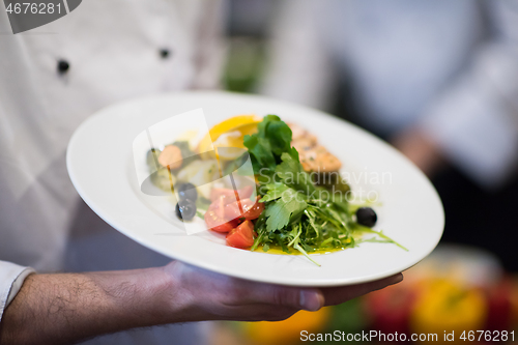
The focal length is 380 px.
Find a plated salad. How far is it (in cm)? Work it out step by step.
Position in the image: (265, 192)
Edges: (151, 150), (404, 248)
Apparent size = √((404 − 151)² + (248 − 150)²) = 271 px
True size ≈ 20.6 cm
Distance from the camera = focal length × true size ÷ apparent size = 380 × 20.6 ÷ 271 = 28.9 cm
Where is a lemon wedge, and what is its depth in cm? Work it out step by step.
Position in the image: (229, 136)
Edges: (201, 153), (259, 117)
Apparent size = √((259 − 201)² + (153 − 117)²) = 68 px
True size ≈ 5.7 cm
Distance from the camera = focal length × true size ÷ apparent size = 380 × 5.7 ÷ 68 = 31.9 cm
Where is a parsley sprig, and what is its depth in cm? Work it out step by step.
Position in the image: (296, 198)
Edges: (251, 136), (334, 248)
Apparent size = √((334 − 251)² + (248 − 136)²) = 139 px
True size ≈ 10.2 cm
Distance from the camera = focal length × true size ÷ apparent size = 380 × 10.2 ÷ 139 = 27.9 cm
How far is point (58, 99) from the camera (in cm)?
31.4
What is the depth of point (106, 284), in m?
0.273
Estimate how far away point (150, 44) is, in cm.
37.7
